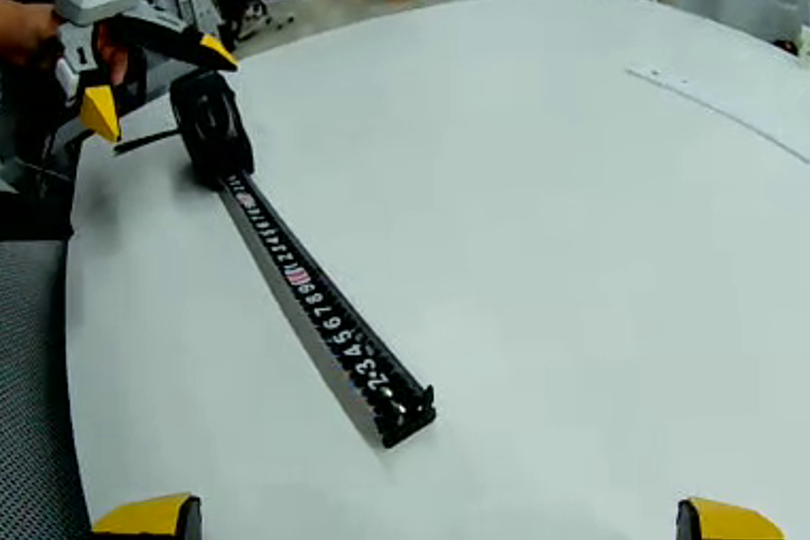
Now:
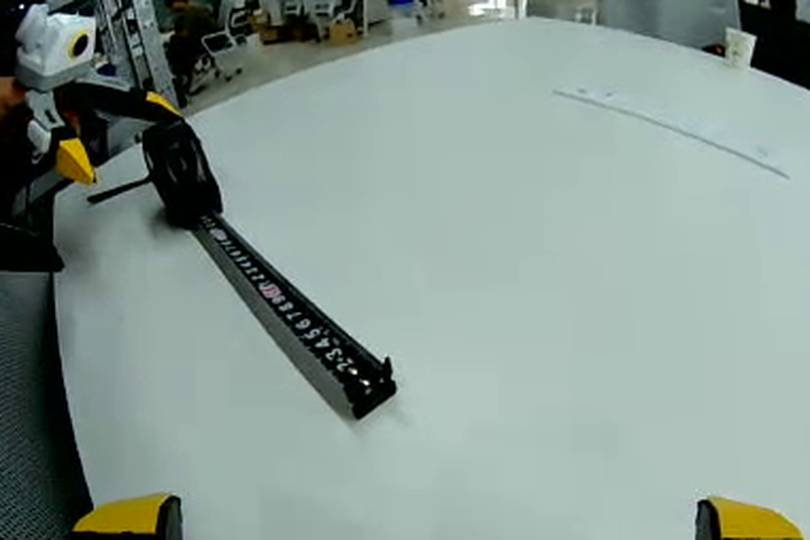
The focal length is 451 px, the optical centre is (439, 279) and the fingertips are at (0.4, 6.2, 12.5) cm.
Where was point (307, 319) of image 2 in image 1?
[337, 318]
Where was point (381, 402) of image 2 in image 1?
[415, 430]
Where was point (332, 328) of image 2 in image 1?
[365, 333]
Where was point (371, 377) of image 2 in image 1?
[408, 403]
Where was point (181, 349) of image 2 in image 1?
[193, 331]
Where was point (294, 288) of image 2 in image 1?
[325, 275]
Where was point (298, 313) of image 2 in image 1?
[327, 308]
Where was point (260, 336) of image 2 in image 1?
[281, 326]
